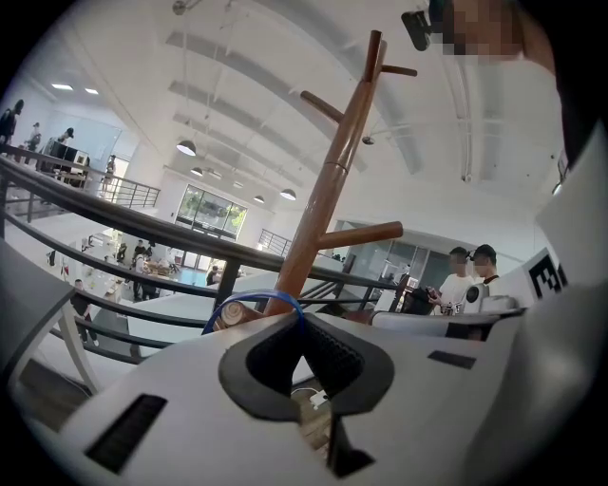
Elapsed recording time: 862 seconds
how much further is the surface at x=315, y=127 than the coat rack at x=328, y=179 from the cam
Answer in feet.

8.9 ft

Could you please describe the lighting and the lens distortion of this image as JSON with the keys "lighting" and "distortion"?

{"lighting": "bright", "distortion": "strong fisheye curve with dark corners"}

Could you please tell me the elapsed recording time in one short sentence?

The elapsed recording time is 862 seconds.

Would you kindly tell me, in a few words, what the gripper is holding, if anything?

Nothing that can be clearly seen.

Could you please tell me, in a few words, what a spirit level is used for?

Checking whether a surface is level.

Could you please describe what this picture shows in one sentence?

A fisheye view of a bright, high-ceilinged indoor space with dark railings, a brown wooden post with pegs standing near the camera, and several people in the background.

